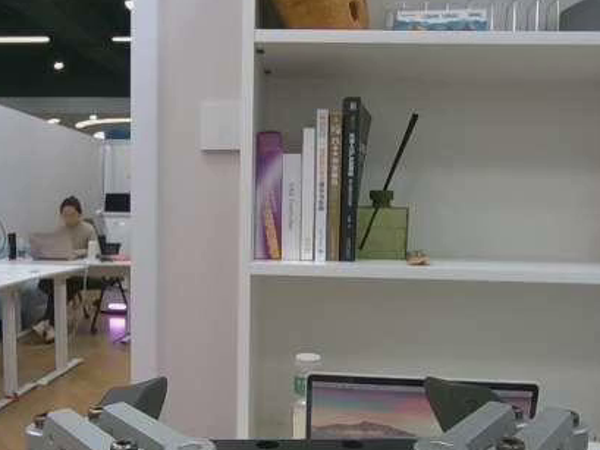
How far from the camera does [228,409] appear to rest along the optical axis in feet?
3.722

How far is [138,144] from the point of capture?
3.638 ft

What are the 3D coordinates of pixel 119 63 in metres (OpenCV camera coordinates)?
(-1.955, -1.741, 6.223)

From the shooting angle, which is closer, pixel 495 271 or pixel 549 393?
pixel 495 271

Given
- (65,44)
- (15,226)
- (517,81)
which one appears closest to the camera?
(517,81)

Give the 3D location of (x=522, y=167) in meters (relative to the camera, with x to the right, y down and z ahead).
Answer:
(0.413, -0.105, 1.102)

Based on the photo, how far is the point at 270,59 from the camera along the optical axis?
97.0 cm

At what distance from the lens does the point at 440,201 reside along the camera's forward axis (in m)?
1.108

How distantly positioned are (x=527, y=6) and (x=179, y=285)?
0.831 meters

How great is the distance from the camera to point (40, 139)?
6.030 m

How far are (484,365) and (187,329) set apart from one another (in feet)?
1.918

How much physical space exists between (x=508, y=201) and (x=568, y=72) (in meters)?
0.242

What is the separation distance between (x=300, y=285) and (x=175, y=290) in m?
0.249

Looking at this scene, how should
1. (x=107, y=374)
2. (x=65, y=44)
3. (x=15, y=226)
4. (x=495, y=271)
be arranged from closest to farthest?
(x=495, y=271) < (x=107, y=374) < (x=15, y=226) < (x=65, y=44)

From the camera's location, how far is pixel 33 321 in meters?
4.828

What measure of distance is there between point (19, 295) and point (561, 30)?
4.707 metres

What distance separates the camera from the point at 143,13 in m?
1.103

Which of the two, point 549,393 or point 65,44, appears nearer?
point 549,393

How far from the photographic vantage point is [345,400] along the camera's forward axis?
0.836 metres

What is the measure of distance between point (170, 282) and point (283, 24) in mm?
531

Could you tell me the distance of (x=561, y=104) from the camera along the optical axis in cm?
109.6

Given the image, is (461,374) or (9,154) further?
(9,154)

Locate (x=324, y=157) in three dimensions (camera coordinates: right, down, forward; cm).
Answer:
(3.8, -10.5, 92.1)
